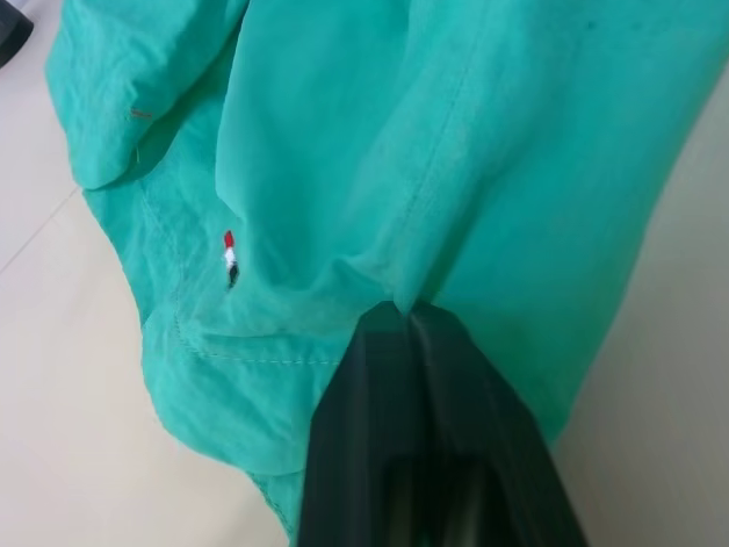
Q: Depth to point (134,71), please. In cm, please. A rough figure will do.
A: 19
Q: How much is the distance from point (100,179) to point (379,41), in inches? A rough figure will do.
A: 6
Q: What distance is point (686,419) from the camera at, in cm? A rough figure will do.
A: 8
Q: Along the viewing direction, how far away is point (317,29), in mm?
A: 150
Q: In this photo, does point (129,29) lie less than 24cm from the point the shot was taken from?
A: Yep.
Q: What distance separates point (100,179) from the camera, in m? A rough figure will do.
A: 0.21
